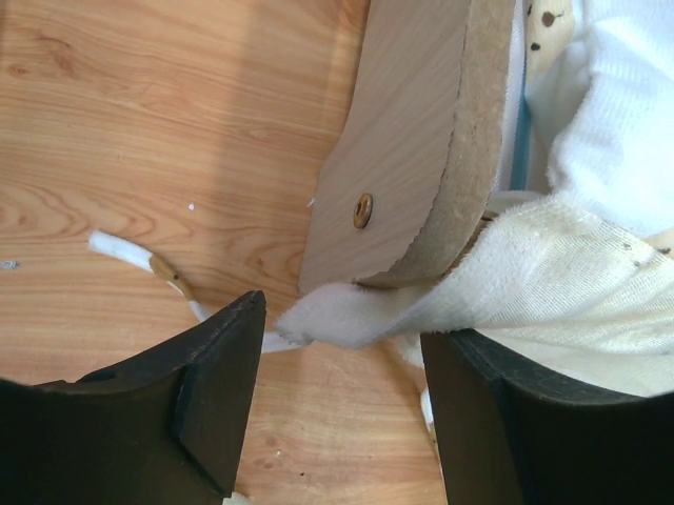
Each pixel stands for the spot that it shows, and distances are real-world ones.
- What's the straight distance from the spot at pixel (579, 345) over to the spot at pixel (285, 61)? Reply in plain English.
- The real-world distance between the spot at pixel (579, 345) and the spot at pixel (285, 61) is approximately 21.1cm.
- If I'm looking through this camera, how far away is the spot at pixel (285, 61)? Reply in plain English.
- In camera coordinates, the spot at pixel (285, 61) has a depth of 24.0cm.
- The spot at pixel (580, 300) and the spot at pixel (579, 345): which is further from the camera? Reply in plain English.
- Between the spot at pixel (580, 300) and the spot at pixel (579, 345), the greater distance from the camera belongs to the spot at pixel (579, 345).
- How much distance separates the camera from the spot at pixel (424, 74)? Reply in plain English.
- The camera is separated from the spot at pixel (424, 74) by 12.0cm.
